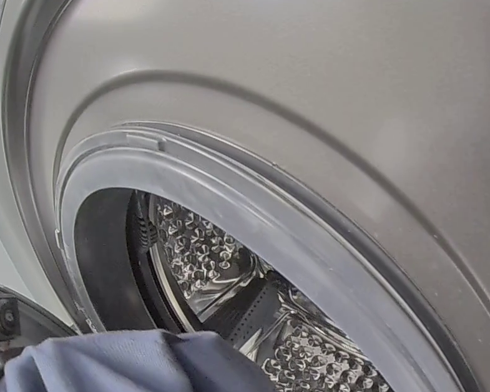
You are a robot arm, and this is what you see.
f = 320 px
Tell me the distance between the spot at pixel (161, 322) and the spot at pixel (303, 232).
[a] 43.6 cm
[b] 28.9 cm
b
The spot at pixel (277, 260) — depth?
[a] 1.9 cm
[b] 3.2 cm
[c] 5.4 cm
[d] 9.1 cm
d
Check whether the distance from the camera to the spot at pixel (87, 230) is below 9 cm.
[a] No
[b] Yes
a
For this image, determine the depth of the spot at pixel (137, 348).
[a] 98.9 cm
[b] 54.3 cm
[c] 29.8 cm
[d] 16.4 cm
d
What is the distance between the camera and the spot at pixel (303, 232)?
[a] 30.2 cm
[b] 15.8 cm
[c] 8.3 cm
c
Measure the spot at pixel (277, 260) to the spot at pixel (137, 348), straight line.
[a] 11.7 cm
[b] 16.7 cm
a
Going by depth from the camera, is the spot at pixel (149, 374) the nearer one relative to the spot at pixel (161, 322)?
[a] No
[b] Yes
b
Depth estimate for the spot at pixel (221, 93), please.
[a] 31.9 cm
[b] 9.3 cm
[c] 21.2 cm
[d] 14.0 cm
b
